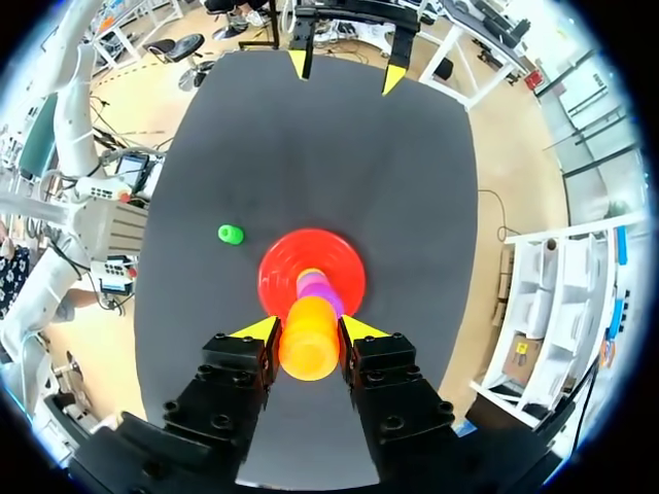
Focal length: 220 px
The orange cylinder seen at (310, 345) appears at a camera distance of 4 inches.
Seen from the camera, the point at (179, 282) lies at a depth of 13 inches.
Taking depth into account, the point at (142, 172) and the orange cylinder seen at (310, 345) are 44 inches apart.
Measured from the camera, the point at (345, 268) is 13 inches away.
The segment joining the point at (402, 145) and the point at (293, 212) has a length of 10 inches.
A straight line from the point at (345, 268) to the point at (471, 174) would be 14 inches long.
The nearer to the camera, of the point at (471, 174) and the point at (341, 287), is the point at (341, 287).
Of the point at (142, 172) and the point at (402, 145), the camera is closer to the point at (402, 145).
